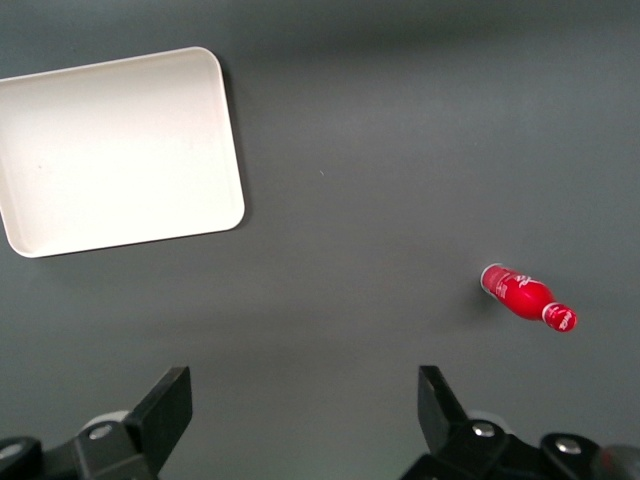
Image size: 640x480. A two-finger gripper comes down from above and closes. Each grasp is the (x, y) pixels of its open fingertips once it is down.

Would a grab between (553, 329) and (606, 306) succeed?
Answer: No

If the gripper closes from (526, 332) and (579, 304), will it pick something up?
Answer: Yes

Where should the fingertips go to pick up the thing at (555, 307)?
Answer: [[533, 331], [556, 288]]

